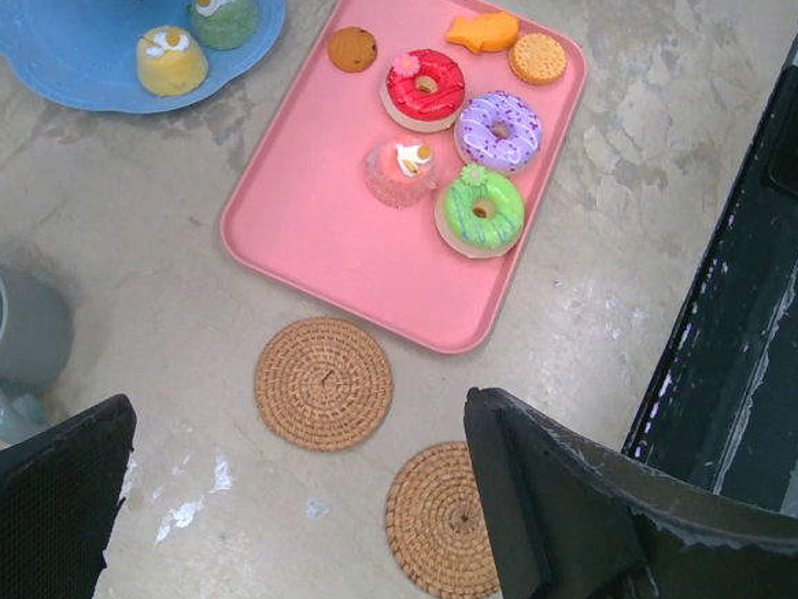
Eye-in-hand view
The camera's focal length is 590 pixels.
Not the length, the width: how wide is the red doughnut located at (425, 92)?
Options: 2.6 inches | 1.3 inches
2.6 inches
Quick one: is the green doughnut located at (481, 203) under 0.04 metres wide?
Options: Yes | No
No
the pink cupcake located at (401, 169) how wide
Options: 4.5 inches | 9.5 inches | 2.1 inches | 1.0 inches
2.1 inches
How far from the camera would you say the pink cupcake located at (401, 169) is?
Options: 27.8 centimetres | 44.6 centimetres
44.6 centimetres
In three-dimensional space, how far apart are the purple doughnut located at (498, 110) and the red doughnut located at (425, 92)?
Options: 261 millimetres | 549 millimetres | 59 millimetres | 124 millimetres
59 millimetres
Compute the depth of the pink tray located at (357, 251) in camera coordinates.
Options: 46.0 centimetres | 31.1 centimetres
46.0 centimetres
